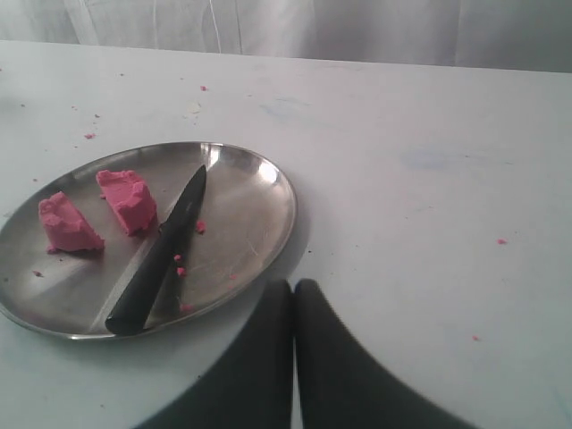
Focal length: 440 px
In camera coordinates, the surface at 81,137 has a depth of five hundred eighty-seven millimetres.
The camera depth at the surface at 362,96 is six hundred forty-six millimetres.
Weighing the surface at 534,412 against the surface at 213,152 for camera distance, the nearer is the surface at 534,412.
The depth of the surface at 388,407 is sixty-one millimetres.
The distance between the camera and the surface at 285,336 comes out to eighty-five millimetres.
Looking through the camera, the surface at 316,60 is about seven hundred ninety millimetres away.
